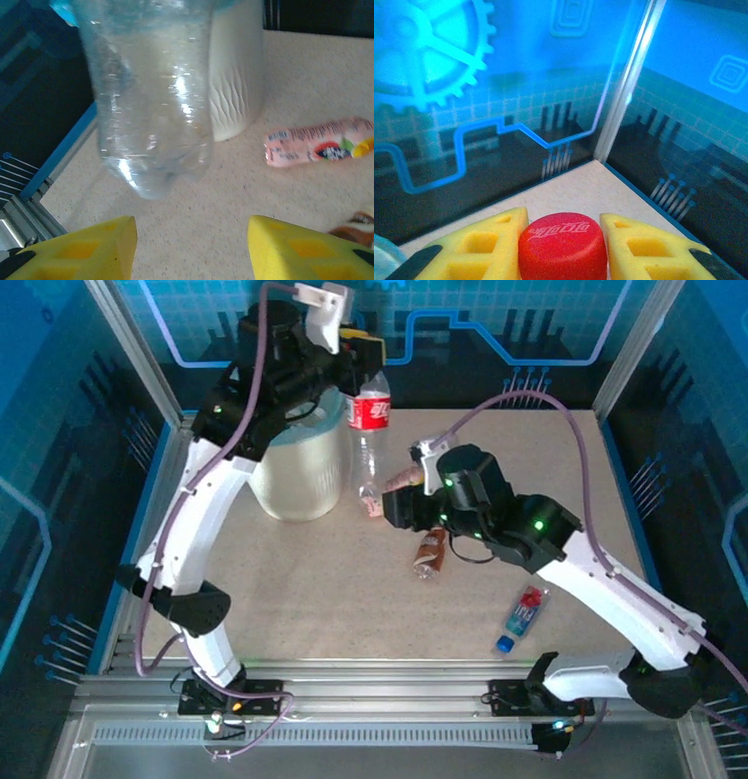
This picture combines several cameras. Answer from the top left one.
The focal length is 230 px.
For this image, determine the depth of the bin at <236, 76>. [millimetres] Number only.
348
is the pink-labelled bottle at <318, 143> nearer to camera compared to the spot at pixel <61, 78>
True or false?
True.
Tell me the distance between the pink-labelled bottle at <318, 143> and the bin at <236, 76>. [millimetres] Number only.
174
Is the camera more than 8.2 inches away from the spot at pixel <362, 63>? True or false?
True.
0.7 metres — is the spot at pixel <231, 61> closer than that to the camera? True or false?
True.
